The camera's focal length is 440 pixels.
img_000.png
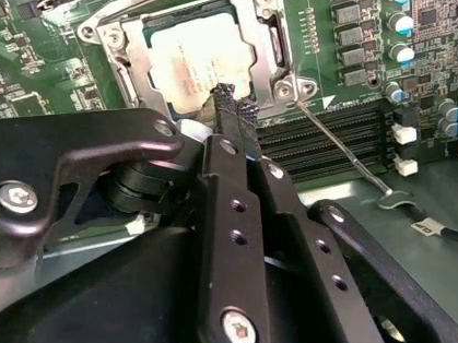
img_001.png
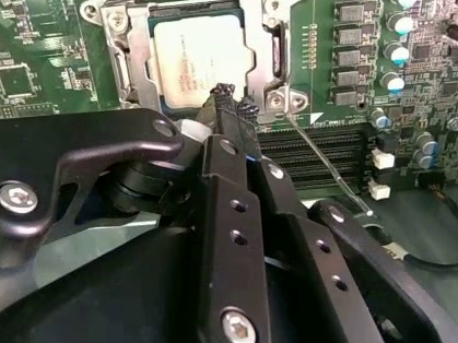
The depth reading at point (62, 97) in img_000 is 0.21 m.
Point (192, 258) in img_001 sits 0.08 m from the camera.
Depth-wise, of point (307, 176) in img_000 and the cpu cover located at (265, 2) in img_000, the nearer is the cpu cover located at (265, 2) in img_000.
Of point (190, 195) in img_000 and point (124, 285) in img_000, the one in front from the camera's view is point (124, 285) in img_000.
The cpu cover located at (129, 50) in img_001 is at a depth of 0.19 m.
